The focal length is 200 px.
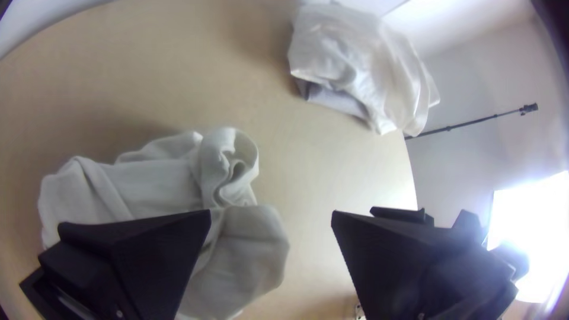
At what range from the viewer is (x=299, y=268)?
266 millimetres

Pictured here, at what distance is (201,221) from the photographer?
92 mm

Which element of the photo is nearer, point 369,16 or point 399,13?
point 369,16

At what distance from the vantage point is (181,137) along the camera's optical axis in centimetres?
18.7

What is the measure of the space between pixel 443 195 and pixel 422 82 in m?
0.988

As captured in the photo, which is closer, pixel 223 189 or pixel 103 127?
pixel 223 189

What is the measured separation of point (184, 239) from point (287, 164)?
0.700 ft

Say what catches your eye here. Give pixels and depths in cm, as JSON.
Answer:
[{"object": "shirt", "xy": [160, 184], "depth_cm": 14.5}]

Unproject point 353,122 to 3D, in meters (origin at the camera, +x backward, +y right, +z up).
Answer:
(-0.357, 0.156, 0.077)

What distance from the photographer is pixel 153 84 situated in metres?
0.210

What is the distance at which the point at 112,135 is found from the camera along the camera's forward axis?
181 millimetres

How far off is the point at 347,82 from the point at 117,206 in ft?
0.992

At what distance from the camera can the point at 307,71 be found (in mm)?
256

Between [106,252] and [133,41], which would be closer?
[106,252]

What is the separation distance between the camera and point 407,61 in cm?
24.9

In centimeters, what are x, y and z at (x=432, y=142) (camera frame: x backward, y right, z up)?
(-88.7, 91.7, 12.1)

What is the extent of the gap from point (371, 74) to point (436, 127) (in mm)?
951

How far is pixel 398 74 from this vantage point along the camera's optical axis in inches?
9.87
